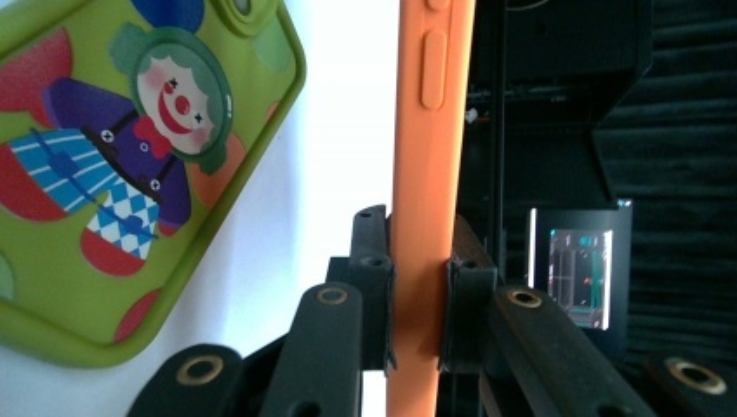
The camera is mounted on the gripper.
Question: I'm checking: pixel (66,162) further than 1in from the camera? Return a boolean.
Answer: true

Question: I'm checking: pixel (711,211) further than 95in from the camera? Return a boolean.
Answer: false

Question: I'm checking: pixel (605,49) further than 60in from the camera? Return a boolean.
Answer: false

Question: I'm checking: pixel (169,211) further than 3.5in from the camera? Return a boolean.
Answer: true

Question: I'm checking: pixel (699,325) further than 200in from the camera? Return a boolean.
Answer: false

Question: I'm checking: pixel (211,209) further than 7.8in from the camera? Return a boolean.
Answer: false

